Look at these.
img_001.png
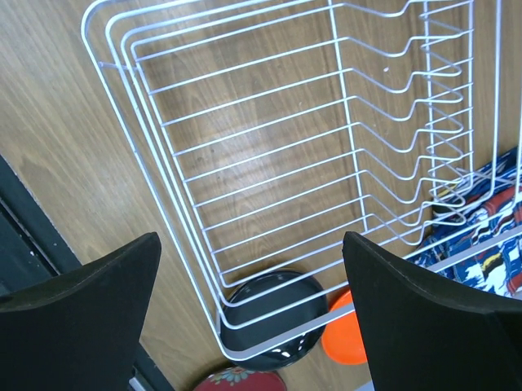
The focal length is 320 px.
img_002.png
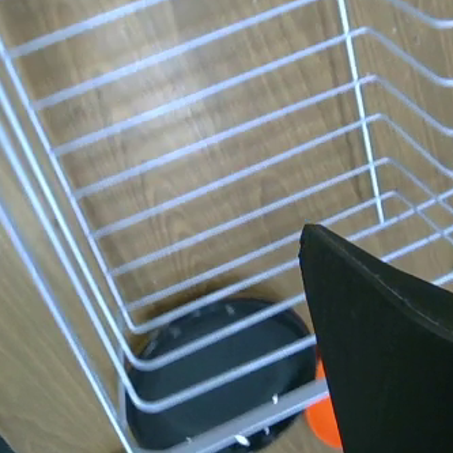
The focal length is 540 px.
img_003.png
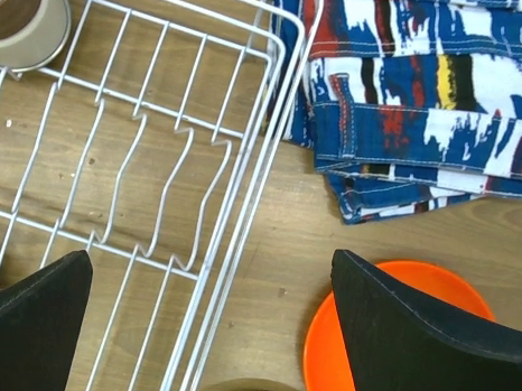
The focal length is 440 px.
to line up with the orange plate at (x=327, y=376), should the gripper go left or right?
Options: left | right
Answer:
right
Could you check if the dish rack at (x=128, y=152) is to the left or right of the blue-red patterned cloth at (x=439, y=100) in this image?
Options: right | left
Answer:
left
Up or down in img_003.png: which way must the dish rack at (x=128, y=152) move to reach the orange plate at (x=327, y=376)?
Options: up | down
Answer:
down
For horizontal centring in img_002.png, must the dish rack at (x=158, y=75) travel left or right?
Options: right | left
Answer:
right
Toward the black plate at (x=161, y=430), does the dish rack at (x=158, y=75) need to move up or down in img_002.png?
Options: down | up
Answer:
down
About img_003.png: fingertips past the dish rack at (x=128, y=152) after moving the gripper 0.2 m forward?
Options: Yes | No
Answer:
Yes
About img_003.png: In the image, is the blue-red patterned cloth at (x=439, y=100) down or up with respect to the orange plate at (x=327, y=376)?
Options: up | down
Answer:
up
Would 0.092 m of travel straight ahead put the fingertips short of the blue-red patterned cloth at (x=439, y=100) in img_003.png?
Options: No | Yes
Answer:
Yes
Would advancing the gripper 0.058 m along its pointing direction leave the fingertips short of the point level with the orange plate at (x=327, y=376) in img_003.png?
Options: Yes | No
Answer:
No
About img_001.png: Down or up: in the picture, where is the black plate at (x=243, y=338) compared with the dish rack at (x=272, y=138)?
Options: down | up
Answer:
down
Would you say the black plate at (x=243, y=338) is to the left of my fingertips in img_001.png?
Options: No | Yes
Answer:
Yes
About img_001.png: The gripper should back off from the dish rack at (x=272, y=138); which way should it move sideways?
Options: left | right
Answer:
left
